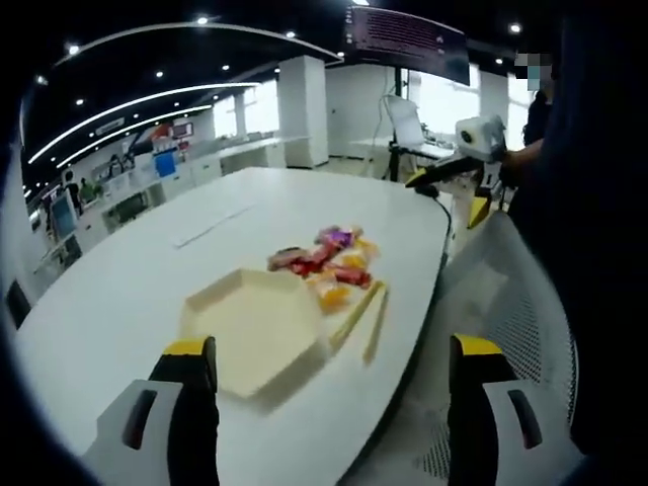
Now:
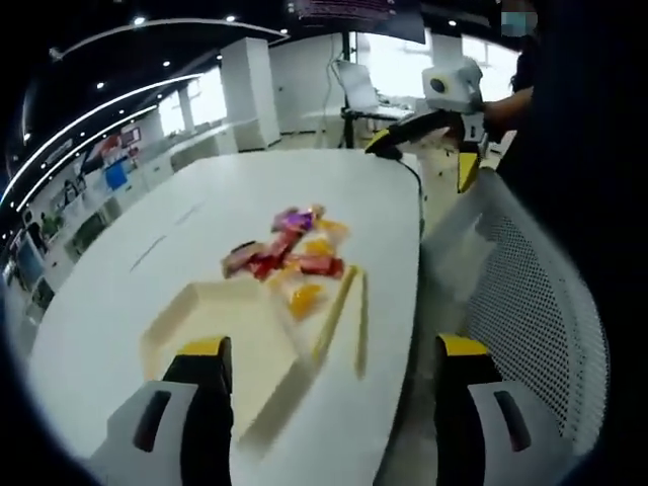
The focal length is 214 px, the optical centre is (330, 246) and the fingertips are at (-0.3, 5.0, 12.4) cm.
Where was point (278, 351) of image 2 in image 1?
[303, 334]
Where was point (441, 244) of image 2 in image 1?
[454, 276]
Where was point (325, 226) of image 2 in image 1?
[361, 245]
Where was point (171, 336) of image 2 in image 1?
[210, 307]
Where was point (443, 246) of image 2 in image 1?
[455, 278]
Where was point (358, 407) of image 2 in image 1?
[360, 389]
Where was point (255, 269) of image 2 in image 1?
[297, 270]
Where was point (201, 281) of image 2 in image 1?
[249, 269]
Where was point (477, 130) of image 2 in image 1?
[493, 178]
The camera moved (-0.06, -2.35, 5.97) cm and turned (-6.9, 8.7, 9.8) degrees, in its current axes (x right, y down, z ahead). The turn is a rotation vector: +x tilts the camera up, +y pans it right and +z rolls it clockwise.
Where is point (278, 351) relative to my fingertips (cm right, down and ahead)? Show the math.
Same point in image 1: (303, 334)
Lens distortion: too large to triangulate
Depth by eye ≈ 20.5 cm
Right of the camera ≈ -5.6 cm
Down from the camera ≈ 11.3 cm
From the fingertips = (right, down, depth) − fingertips = (-5.6, 11.3, 20.5) − (-0.3, 5.0, 12.4) = (-5.3, 6.3, 8.1) cm
Between the fingers? no
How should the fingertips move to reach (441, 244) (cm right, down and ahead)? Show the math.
Same point in image 1: (454, 276)
Lens distortion: too large to triangulate
Depth by eye ≈ 29.5 cm
Right of the camera ≈ 16.9 cm
Down from the camera ≈ -0.3 cm
From the fingertips = (right, down, depth) − fingertips = (16.9, -0.3, 29.5) − (-0.3, 5.0, 12.4) = (17.2, -5.3, 17.1) cm
Between the fingers? no
